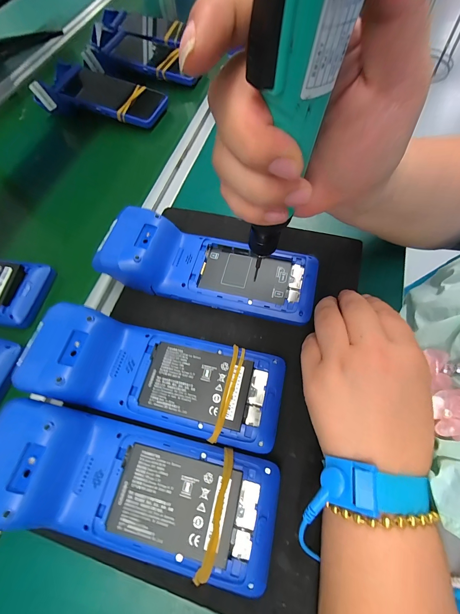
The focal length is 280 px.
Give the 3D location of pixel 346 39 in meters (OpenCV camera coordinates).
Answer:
(0.040, -0.092, 0.095)

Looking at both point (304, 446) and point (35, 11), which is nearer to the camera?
point (304, 446)

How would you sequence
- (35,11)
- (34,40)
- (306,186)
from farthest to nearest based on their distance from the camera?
(35,11) → (34,40) → (306,186)

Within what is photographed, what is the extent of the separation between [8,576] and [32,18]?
4.773ft

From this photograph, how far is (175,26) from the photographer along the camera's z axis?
0.577 metres

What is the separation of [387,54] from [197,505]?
27.4cm

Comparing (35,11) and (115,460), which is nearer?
(115,460)

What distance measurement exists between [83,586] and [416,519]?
24.8cm

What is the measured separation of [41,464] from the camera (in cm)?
19.7

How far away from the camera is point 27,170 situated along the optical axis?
64.4cm

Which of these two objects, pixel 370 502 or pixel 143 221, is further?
pixel 143 221

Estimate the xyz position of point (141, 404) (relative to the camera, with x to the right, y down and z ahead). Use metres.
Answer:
(-0.075, 0.082, 0.234)

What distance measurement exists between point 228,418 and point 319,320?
0.108 meters

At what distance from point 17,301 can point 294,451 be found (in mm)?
327

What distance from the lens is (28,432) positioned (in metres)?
0.202

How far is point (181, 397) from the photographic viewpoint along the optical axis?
23.4 centimetres

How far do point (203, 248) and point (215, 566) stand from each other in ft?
0.872

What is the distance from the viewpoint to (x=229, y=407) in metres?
0.227

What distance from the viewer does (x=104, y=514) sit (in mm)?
202

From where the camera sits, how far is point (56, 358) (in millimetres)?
224

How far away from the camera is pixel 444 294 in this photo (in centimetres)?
22.8

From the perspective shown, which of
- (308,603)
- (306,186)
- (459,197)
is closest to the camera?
(306,186)

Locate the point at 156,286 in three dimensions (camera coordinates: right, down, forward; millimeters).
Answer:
(-75, -21, 285)
